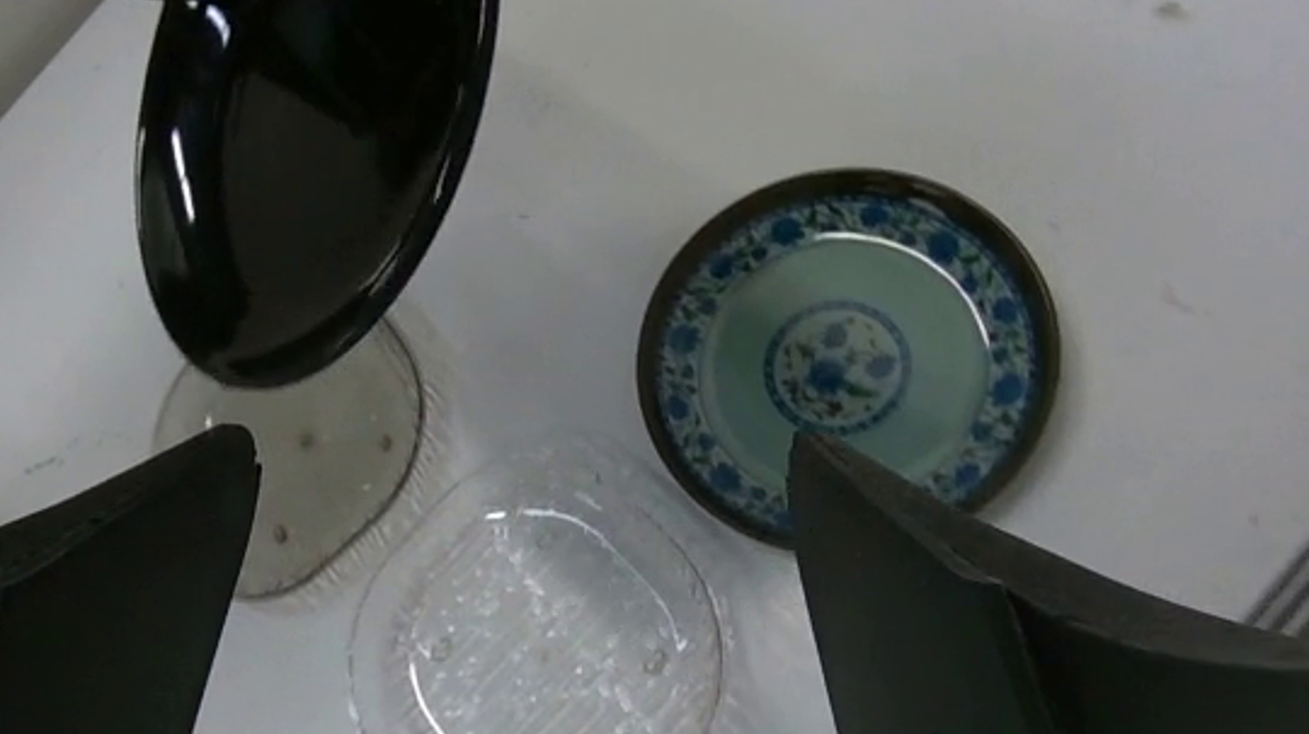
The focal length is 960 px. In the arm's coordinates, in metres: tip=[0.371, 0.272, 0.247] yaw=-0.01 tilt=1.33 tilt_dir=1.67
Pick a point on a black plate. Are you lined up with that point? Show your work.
Black plate: at (316, 93)
Going straight down, the gripper lands at: (788, 630)
Gap right in the image ≈ -0.076 m
Gap up in the image ≈ 0.115 m
Image right, in the arm's axes = (cos(yaw), sin(yaw)) = (cos(-0.01), sin(-0.01)) = (1.000, -0.010)
Image up, in the arm's axes = (-sin(yaw), cos(yaw)) = (0.010, 1.000)
Move = gap right × image right + gap up × image up = -0.076 × (1.000, -0.010) + 0.115 × (0.010, 1.000) = (-0.075, 0.116) m
New position = tip + move = (0.371, 0.272) + (-0.075, 0.116) = (0.296, 0.388) m
Length of the move = √((-0.075)² + 0.116²) = 0.138 m
Lined up (within 0.02 m)? 0.138 ≥ 0.02, so no
